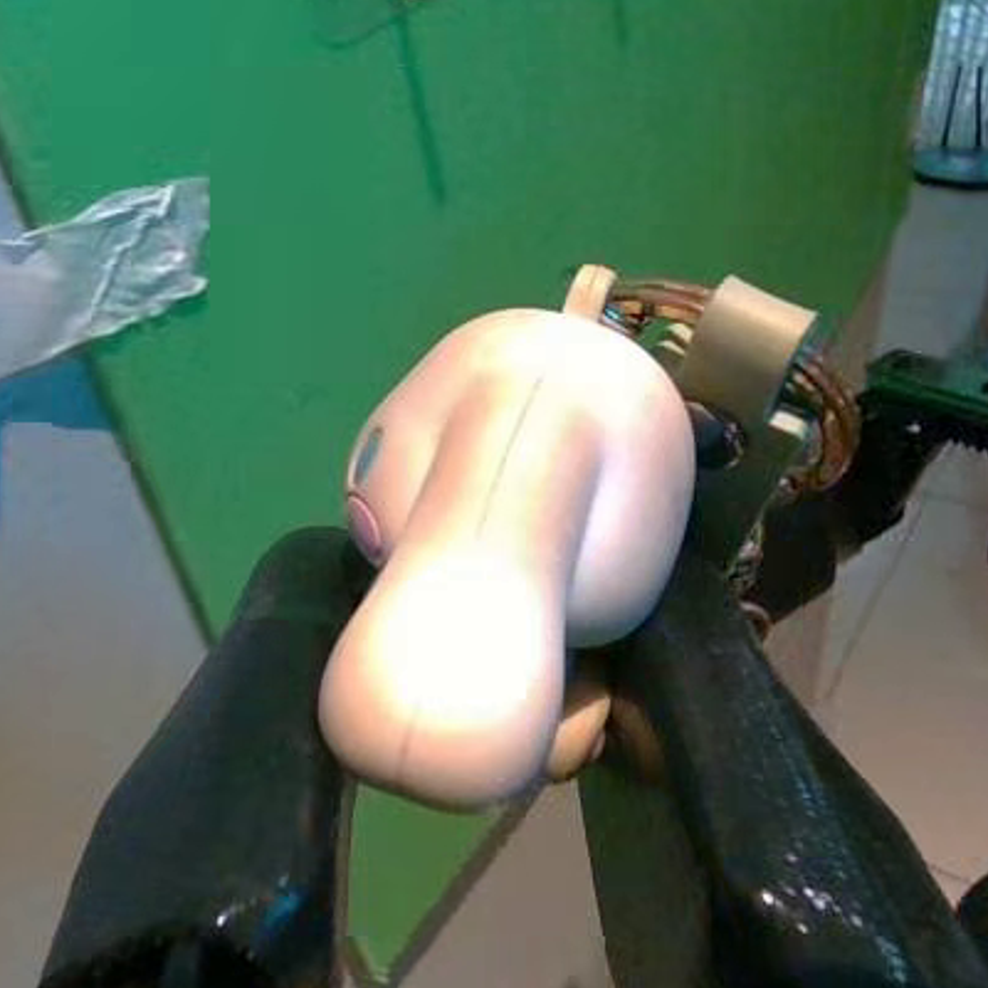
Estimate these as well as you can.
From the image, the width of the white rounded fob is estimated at 1.0 inches.
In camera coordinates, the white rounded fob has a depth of 2.7 inches.
